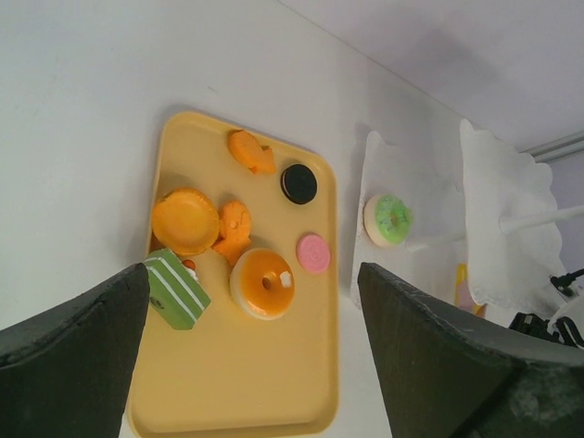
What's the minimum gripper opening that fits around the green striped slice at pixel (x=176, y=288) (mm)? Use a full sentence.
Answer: A grasp on the green striped slice at pixel (x=176, y=288) requires a jaw opening of about 40 mm.
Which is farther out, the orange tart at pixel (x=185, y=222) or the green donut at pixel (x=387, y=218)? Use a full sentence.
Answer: Between the orange tart at pixel (x=185, y=222) and the green donut at pixel (x=387, y=218), the one lying at greater depth is the green donut.
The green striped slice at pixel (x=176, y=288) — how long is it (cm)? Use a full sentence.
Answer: Taking its longest dimension, the green striped slice at pixel (x=176, y=288) measures about 6.8 cm.
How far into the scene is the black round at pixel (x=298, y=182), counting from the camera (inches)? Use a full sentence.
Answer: The range from the camera to the black round at pixel (x=298, y=182) is 18.2 in.
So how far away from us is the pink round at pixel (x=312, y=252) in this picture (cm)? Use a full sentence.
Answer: The estimated depth of the pink round at pixel (x=312, y=252) from the camera is 45.4 cm.
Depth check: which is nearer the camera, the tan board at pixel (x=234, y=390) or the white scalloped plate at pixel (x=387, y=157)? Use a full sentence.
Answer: Between the tan board at pixel (x=234, y=390) and the white scalloped plate at pixel (x=387, y=157), the lens is nearest to the tan board.
